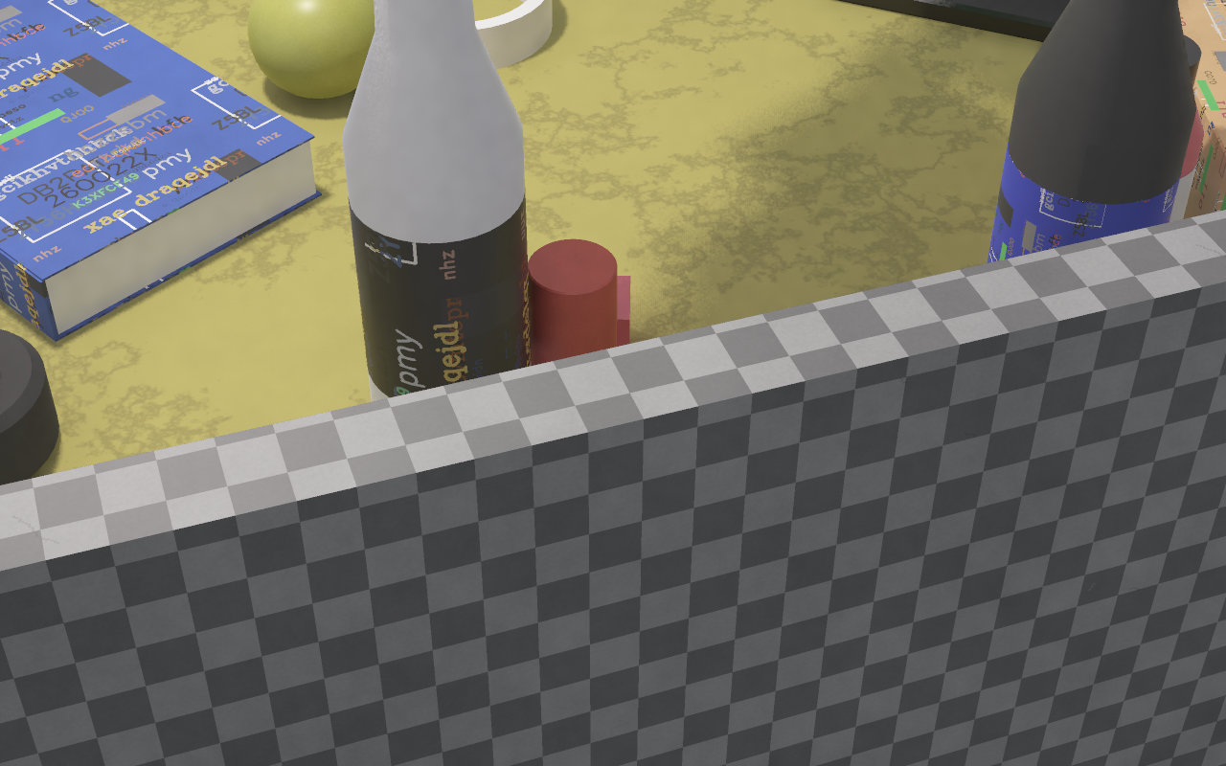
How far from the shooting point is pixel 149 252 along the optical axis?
76.9 centimetres

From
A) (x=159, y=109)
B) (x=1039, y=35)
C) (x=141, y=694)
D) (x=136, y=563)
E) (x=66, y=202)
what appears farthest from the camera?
(x=1039, y=35)

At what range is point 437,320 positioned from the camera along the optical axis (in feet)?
2.077

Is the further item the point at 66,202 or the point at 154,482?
the point at 66,202

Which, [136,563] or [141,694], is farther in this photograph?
[141,694]

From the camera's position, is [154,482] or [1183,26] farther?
[1183,26]

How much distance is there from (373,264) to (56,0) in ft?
1.155

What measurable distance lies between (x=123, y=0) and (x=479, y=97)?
0.428m

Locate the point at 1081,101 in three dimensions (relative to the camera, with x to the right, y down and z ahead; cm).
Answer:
(15.4, -9.2, 61.2)

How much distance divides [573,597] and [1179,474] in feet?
0.442

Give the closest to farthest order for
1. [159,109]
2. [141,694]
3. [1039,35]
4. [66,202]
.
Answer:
[141,694] → [66,202] → [159,109] → [1039,35]

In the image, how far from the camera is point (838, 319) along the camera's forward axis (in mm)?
347

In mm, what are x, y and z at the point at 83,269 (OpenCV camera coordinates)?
(-212, -46, 747)

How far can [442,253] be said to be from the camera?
61.4 centimetres

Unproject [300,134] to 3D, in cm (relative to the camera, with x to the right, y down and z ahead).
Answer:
(-13.5, -10.8, 80.7)

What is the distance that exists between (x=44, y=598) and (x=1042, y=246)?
429mm

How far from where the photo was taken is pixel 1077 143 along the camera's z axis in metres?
0.617

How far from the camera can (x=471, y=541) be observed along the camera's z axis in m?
0.332

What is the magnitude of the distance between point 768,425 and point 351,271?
1.547 feet

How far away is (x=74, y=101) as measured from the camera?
2.707 feet

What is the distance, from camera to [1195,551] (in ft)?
1.352

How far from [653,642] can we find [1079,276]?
0.109 m

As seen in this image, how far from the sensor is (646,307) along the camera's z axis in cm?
76.8
